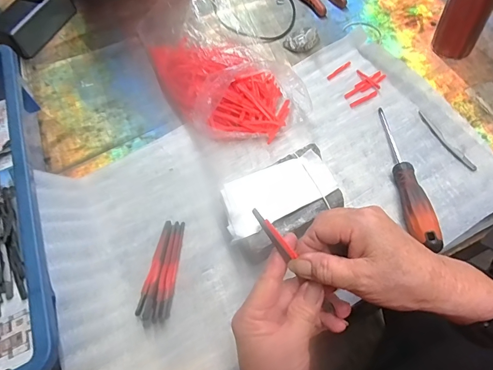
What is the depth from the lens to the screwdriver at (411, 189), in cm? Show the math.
Edge pixels: (379, 108), (437, 253)
Actual size across the line of sight ≈ 18.4 cm
Size in the image = √((437 − 379)² + (253 − 108)²) = 156 px
Focal length ≈ 360 px
Depth = focal length × actual size ÷ size in the image = 360 × 18.4 ÷ 156 = 42.5 cm
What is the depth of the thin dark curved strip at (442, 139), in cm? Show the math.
Edge pixels: (418, 114), (476, 171)
Actual size across the line of sight ≈ 10.3 cm
Size in the image = √((476 − 418)² + (171 − 114)²) = 81 px
Depth = focal length × actual size ÷ size in the image = 360 × 10.3 ÷ 81 = 45.8 cm
